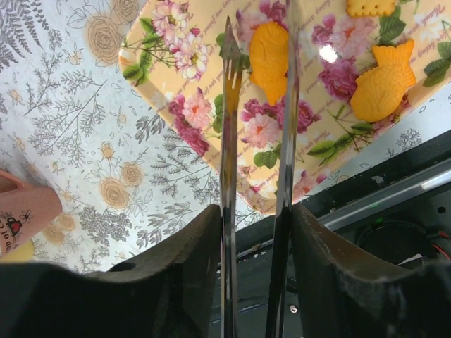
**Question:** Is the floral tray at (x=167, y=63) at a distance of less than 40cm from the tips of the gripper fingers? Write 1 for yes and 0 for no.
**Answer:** 1

